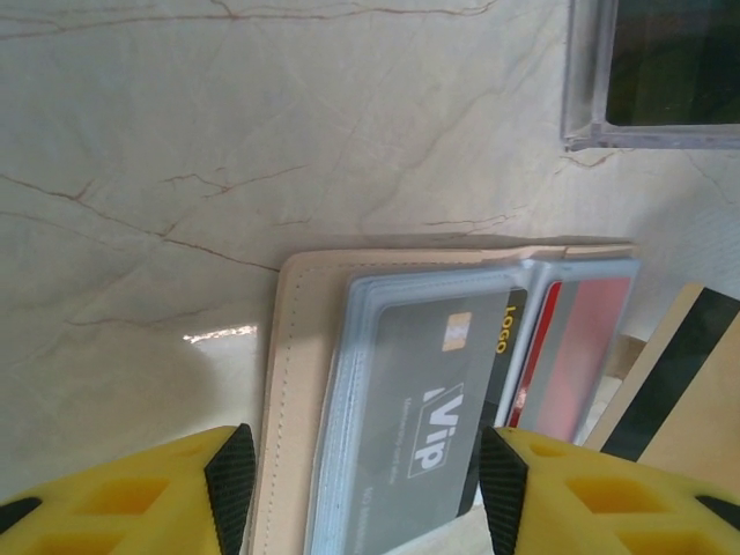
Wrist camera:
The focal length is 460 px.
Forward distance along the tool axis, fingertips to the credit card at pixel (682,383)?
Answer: 6.4 cm from the fingertips.
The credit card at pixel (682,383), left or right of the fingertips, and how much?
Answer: 11.7 cm to the right, more or less.
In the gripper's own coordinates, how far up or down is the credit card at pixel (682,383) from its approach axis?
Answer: Move the gripper 3.5 cm down.
